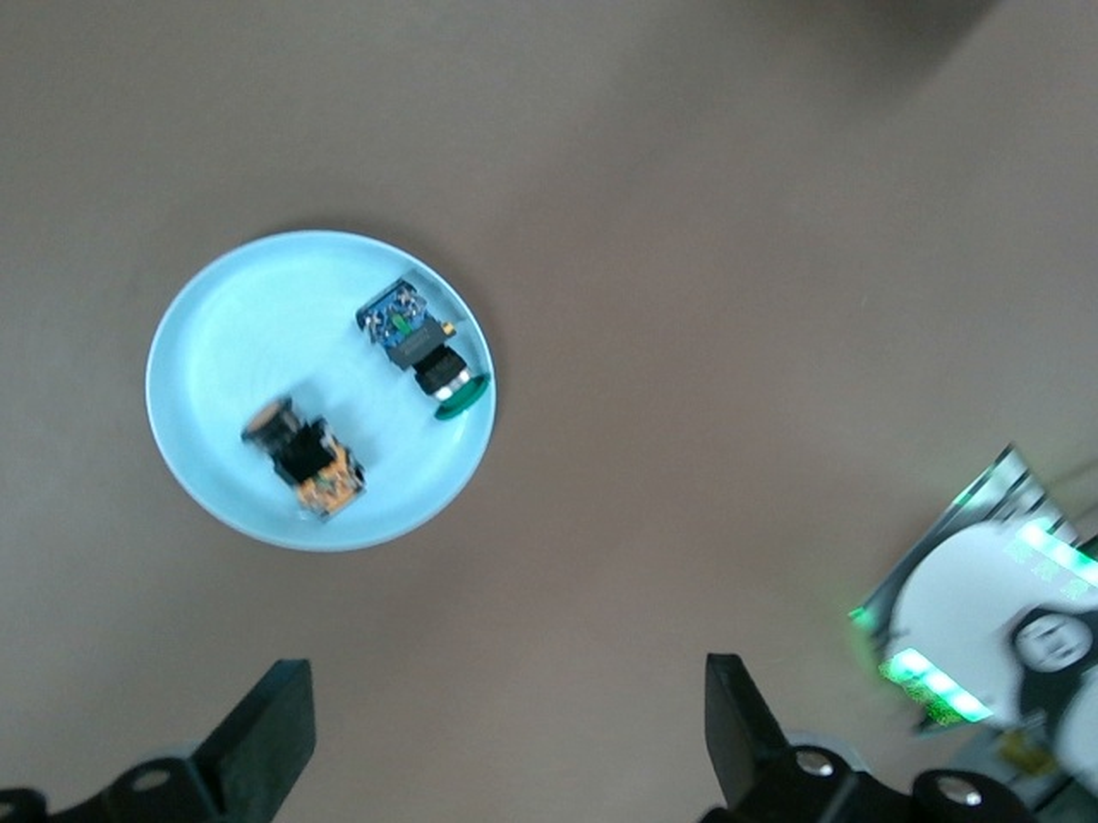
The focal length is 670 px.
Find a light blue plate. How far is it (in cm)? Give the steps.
Pixel: (261, 326)
Edge pixels: (320, 232), (320, 551)
Size in pixels = 551 - 232 = 319 px
Physical size ≈ 18.5 cm
Distance from the camera = focal length * physical size / size in pixels = 670 * 18.5 / 319 = 38.9 cm
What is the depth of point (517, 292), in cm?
39.9
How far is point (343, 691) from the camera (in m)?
0.453
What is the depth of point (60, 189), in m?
0.320
